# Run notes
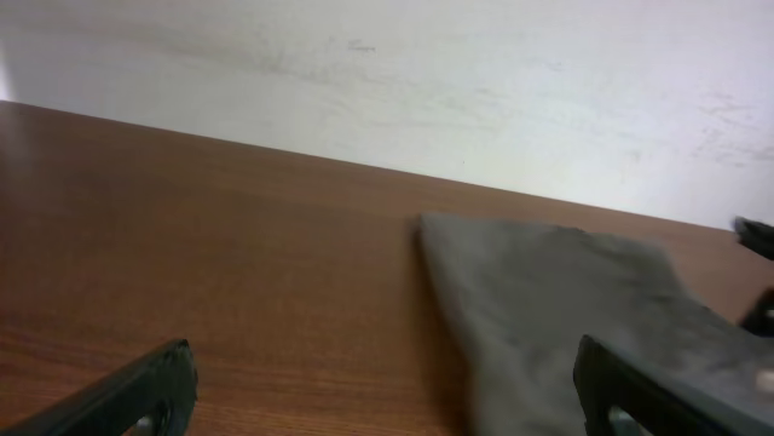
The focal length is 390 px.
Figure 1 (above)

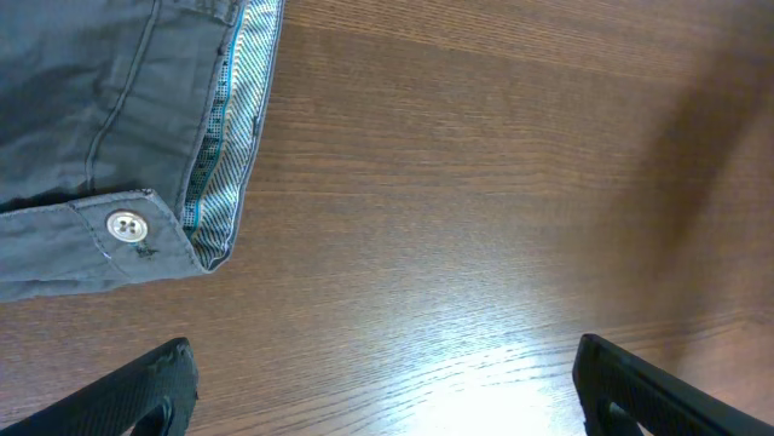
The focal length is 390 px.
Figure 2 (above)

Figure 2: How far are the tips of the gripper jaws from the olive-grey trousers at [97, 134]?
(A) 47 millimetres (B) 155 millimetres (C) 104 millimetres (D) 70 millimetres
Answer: B
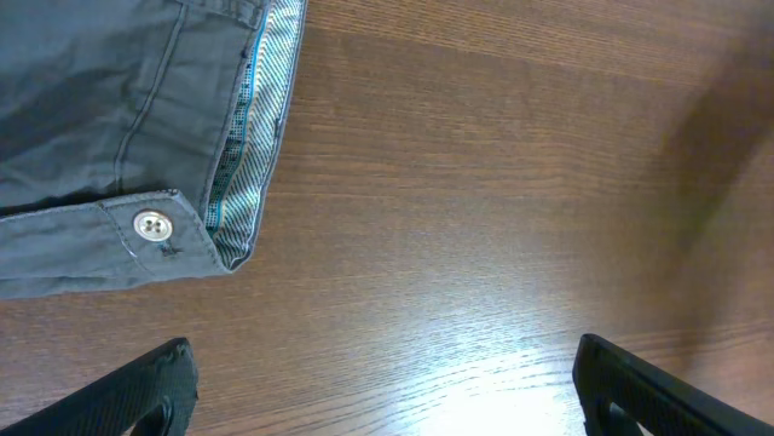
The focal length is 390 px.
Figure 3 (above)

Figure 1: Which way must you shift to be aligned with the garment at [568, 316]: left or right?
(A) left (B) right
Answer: B
